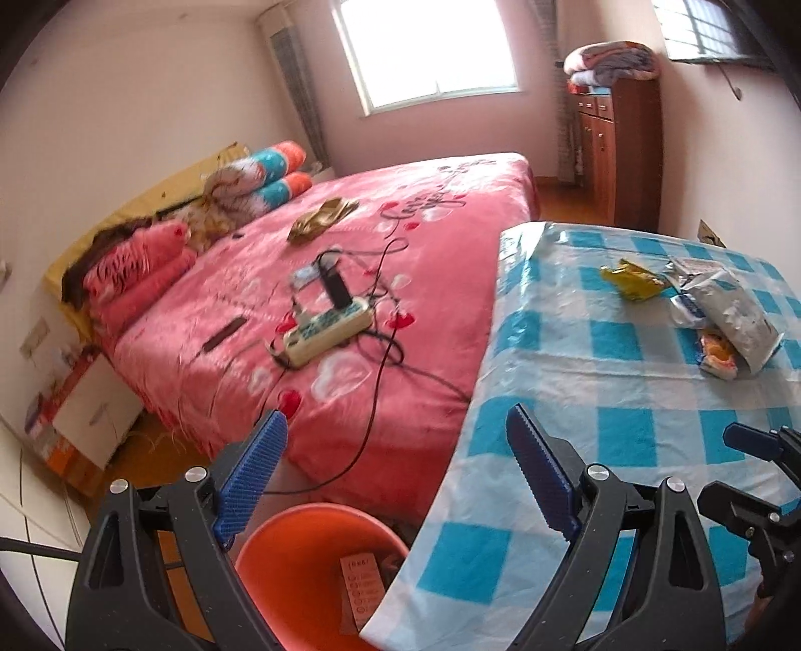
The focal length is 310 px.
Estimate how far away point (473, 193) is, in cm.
92.2
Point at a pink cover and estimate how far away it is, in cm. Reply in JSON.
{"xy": [451, 209], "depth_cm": 85.3}
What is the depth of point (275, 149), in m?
1.712
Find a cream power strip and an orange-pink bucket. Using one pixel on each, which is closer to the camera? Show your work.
Cream power strip: at (335, 326), depth ≈ 52.7 cm
Orange-pink bucket: at (288, 566), depth ≈ 28.3 cm
Depths: 28.3 < 52.7
Closer: orange-pink bucket
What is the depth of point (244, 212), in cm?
163.9
